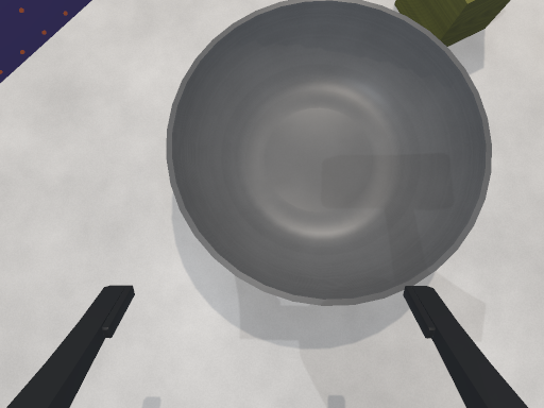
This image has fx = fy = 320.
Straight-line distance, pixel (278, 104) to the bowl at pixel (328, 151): 0.044 m.
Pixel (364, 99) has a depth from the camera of 0.203 m.
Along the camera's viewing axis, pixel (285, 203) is 0.194 m out.
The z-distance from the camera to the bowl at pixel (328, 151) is 0.200 m.
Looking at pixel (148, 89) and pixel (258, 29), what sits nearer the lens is pixel (258, 29).
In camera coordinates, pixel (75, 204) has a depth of 0.200 m.
